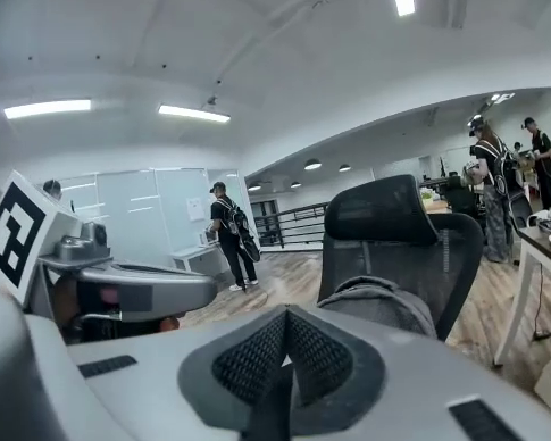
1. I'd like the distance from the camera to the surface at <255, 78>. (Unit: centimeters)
290.6 centimeters or so.
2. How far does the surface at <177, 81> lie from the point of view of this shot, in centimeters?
The camera is 241.2 centimeters from the surface at <177, 81>.
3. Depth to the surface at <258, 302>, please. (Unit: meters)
Depth: 2.057 meters.
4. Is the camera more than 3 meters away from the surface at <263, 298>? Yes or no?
No.
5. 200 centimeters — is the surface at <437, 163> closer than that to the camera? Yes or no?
No.
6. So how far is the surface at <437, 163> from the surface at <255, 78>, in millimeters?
I get 6431 millimeters.
